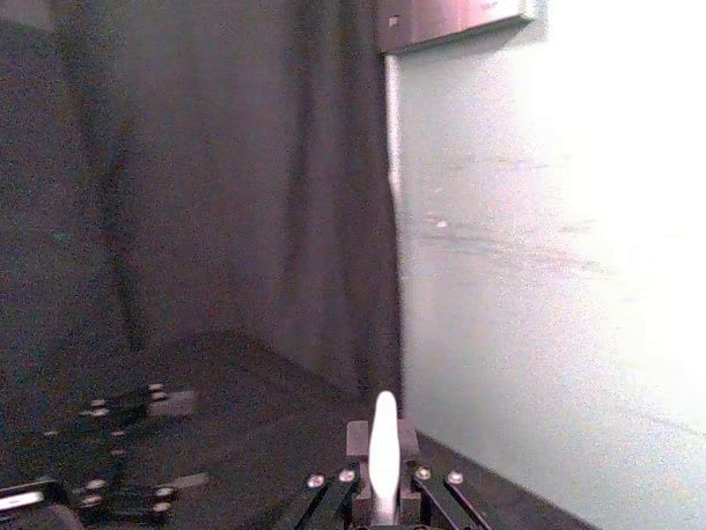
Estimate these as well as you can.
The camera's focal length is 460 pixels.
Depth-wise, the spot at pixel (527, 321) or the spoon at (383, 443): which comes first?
the spoon at (383, 443)
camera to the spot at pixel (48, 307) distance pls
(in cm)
approx. 67.9 centimetres
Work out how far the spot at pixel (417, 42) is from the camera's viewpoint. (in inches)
approx. 28.8 inches
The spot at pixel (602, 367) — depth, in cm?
approx. 65.1 centimetres
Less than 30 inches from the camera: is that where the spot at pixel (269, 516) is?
yes
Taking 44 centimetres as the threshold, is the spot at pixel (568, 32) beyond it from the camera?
yes
